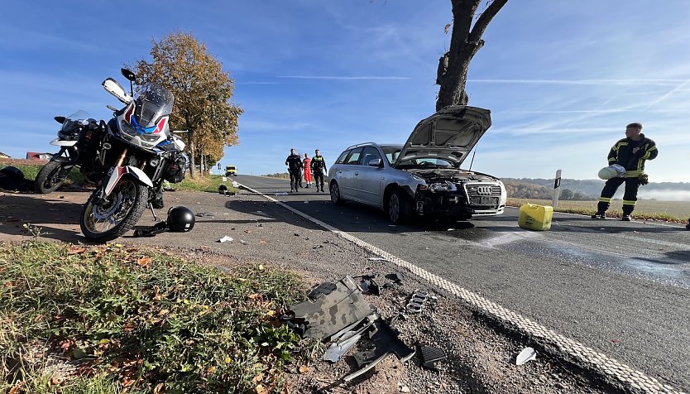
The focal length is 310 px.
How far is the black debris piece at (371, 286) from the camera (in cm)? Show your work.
Opposite edges: (359, 286), (379, 286)
Physical span ≈ 16.4 cm
Span in pixels = 379 - 359 = 20 px
Depth = focal length · physical span / span in pixels = 310 · 16.4 / 20 = 254.2 cm
